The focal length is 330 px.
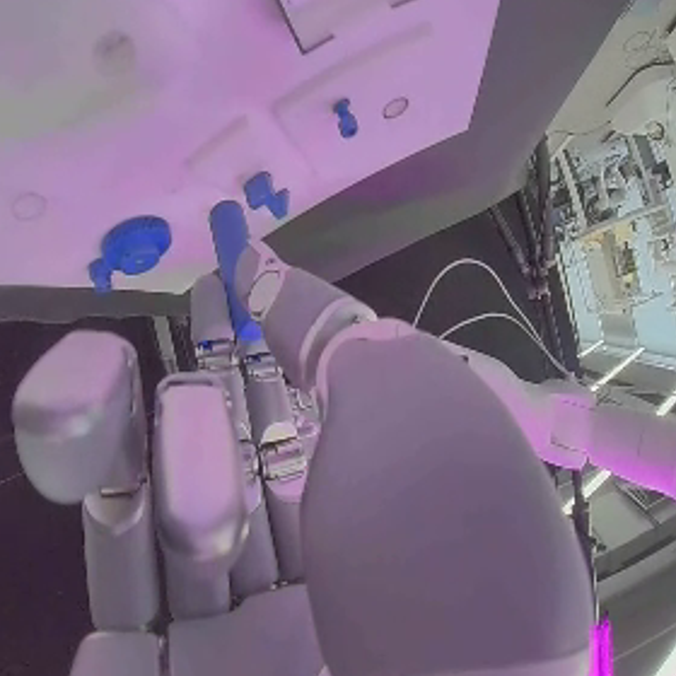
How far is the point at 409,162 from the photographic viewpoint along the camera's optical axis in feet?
1.165

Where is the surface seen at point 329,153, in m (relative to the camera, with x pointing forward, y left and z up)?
(0.271, 0.007, 0.130)

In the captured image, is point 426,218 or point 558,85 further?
point 426,218

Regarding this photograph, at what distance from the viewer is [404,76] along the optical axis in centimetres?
20.9

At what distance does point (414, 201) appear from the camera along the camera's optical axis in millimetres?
487

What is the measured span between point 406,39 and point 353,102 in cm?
5.4

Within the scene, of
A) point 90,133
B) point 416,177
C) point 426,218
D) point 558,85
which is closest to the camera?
point 90,133

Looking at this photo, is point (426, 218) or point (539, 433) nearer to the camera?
point (539, 433)

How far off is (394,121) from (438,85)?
4.5 cm

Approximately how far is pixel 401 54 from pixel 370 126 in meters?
0.071

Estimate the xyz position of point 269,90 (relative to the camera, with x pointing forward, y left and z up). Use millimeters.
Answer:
(180, 42, 124)

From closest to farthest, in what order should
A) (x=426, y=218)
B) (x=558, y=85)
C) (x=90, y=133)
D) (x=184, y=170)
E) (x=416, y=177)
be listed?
1. (x=90, y=133)
2. (x=184, y=170)
3. (x=558, y=85)
4. (x=416, y=177)
5. (x=426, y=218)

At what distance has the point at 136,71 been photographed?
4.86 inches

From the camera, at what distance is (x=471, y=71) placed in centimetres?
22.8

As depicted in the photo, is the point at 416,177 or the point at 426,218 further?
the point at 426,218

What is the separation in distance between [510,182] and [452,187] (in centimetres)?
18.0

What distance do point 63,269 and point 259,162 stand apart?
18.4 cm

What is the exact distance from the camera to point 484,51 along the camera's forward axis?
0.207m

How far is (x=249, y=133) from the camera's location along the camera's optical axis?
207mm

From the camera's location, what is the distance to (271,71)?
0.548 feet

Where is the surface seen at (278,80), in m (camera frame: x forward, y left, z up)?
(0.176, 0.035, 0.126)

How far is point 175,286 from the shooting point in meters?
0.390

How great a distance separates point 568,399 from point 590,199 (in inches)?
129.46
